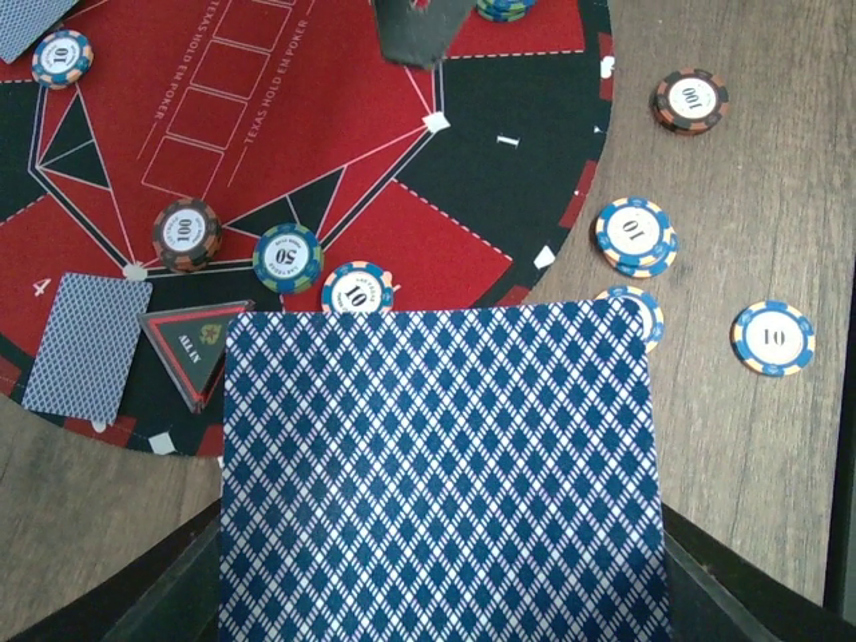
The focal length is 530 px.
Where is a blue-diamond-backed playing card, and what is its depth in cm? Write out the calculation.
Pixel: (442, 474)
Endpoints: (224, 470), (657, 470)
Apparent span = 657 − 224 = 433 px
Actual span ≈ 5.9 cm
Depth = focal length × actual span ÷ apparent span = 530 × 5.9 ÷ 433 = 7.2 cm
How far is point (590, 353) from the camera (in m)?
0.074
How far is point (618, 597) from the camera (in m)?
0.067
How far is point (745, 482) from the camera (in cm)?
26.1
